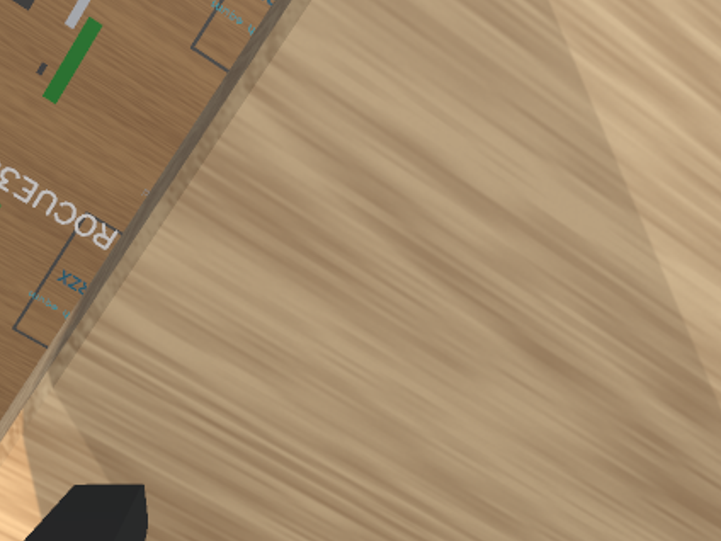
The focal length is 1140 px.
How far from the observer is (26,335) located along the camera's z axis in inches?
46.54

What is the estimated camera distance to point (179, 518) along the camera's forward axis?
0.18 metres

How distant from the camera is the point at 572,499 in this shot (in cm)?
18.5

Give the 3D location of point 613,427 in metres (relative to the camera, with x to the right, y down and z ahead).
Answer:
(0.040, 0.025, 0.179)

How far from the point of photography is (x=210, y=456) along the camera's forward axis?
17.9cm

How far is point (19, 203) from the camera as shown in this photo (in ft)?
3.68

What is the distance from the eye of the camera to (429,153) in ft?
0.53

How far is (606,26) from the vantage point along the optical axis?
0.504 feet

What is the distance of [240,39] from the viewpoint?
106.4 centimetres

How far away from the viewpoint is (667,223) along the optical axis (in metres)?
0.17

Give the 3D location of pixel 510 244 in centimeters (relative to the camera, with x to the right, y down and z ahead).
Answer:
(2.2, -0.4, 16.6)
